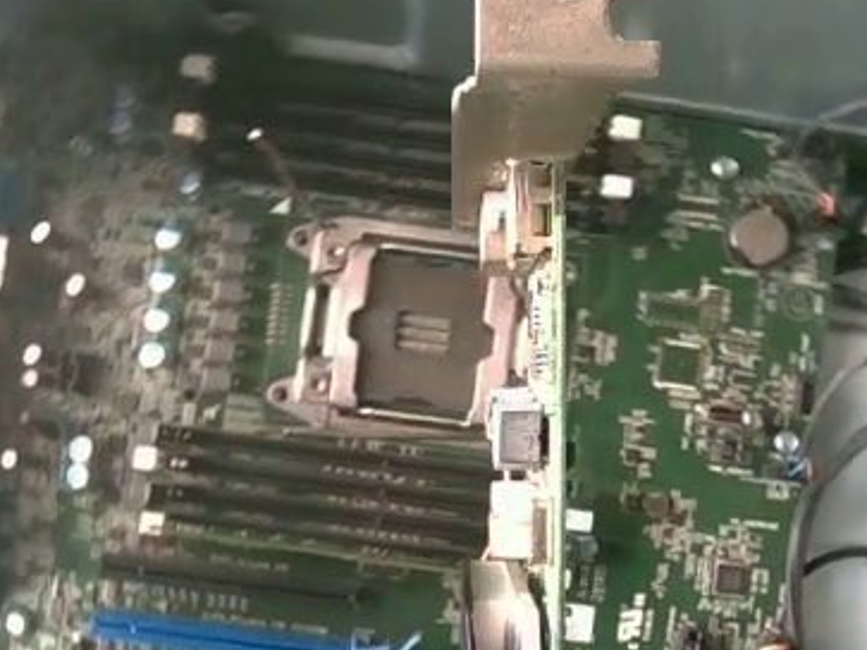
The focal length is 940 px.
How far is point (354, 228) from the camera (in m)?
0.332
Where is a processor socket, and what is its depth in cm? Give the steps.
Pixel: (409, 328)
Endpoints: (304, 316), (511, 348)
Size in pixels = sqrt((511 - 304)**2 + (348 - 316)**2) = 209 px
Physical size ~ 7.4 cm
Distance = focal length * physical size / size in pixels = 940 * 7.4 / 209 = 33.3 cm
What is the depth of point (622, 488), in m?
0.337
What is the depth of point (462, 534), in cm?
33.1
